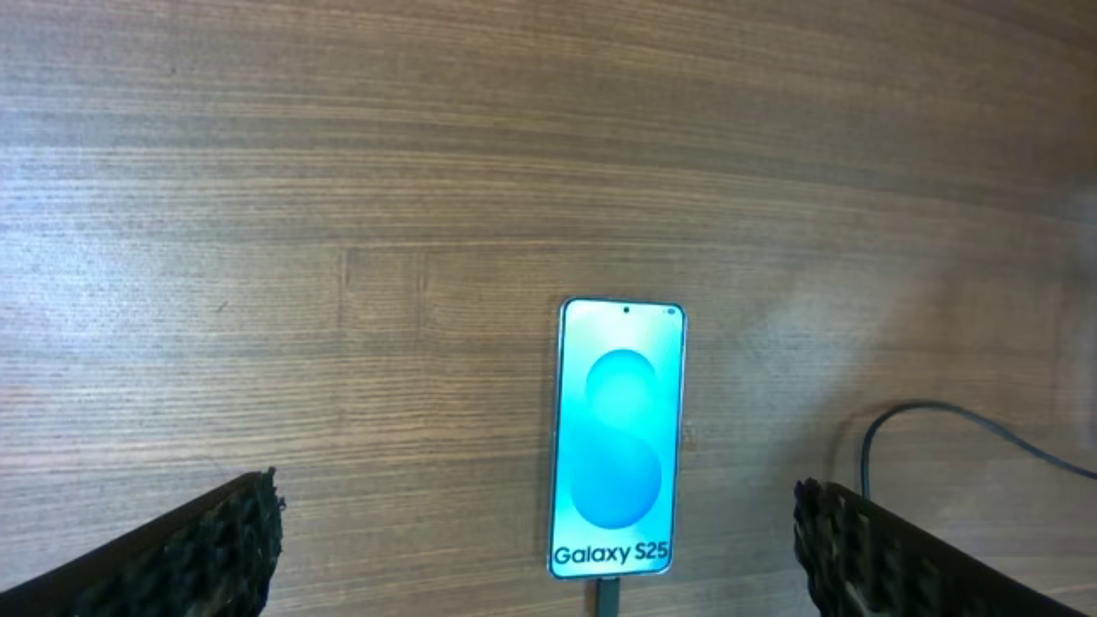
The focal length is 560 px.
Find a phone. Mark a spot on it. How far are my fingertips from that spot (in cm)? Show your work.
Where the fingertips would meet: at (543, 507), depth ≈ 9.5 cm
Phone: at (623, 335), depth ≈ 29.4 cm
Forward = object depth - fingertip depth = 29.4 - 9.5 = 19.9 cm
Right of the fingertips ≈ 4.0 cm
Down from the fingertips ≈ -2.1 cm
Distance = √(forward² + right² + down²) = √(19.9² + 4.0² + (-2.1)²) = 20.4 cm
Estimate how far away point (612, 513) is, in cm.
29.1
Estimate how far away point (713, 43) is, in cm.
32.0
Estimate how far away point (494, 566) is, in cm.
28.3
